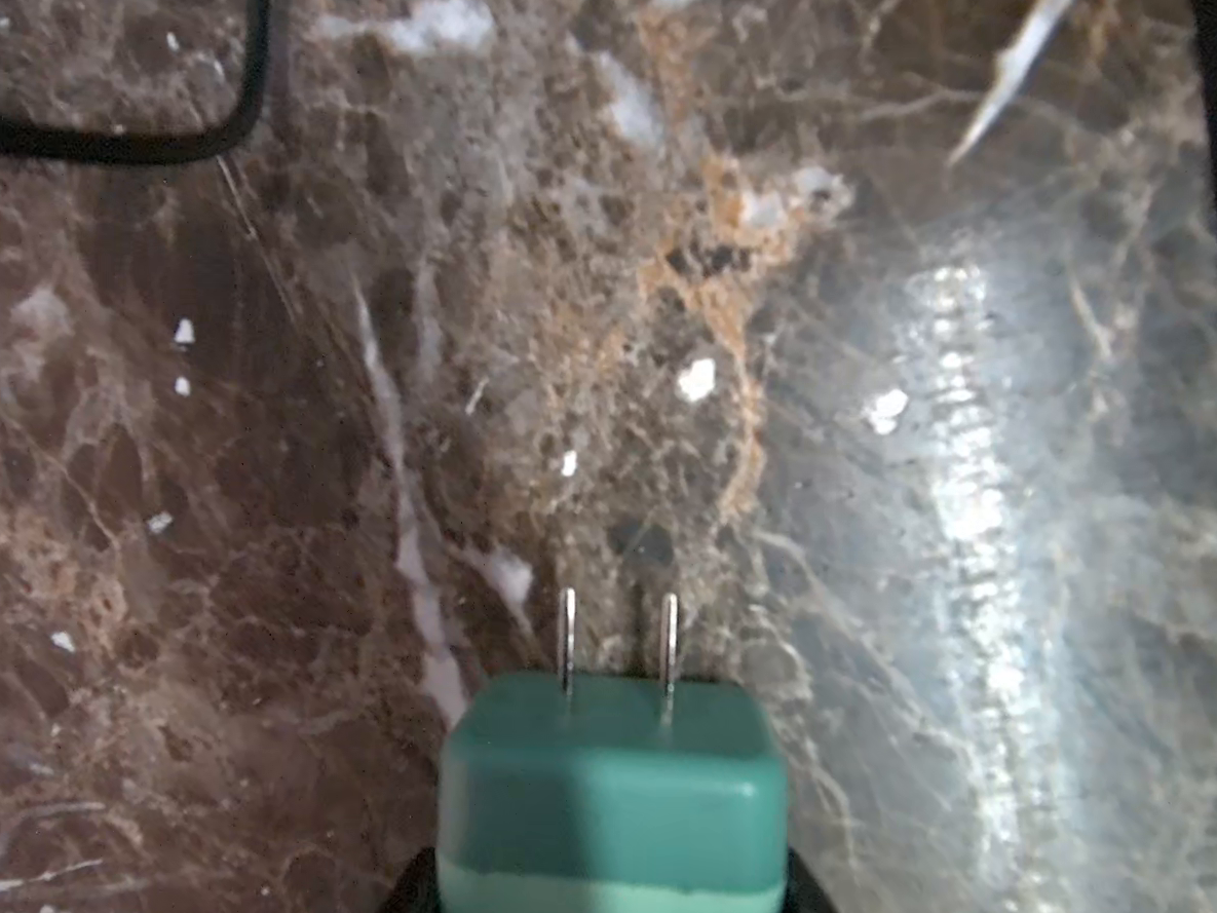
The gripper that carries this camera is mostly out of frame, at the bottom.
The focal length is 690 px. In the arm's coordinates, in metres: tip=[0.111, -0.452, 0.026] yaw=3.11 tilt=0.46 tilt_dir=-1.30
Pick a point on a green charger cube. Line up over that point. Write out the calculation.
Green charger cube: at (613, 795)
Spot straight below the gripper: (606, 883)
Offset right in the image ≈ 0.003 m
Offset up in the image ≈ 0.019 m
Image right, in the arm's axes = (cos(yaw), sin(yaw)) = (cos(3.11), sin(3.11)) = (-1.000, 0.032)
Image up, in the arm's axes = (-sin(yaw), cos(yaw)) = (-0.032, -1.000)
Move = offset right · image right + offset up · image up = 0.003 · (-1.000, 0.032) + 0.019 · (-0.032, -1.000) = (-0.004, -0.019) m
Goal = tip + move = (0.111, -0.452) + (-0.004, -0.019) = (0.107, -0.471) m
Length of the move = √((-0.004)² + (-0.019)²) = 0.019 m
Lined up before moving (within 0.02 m)? 0.019 < 0.02, so yes
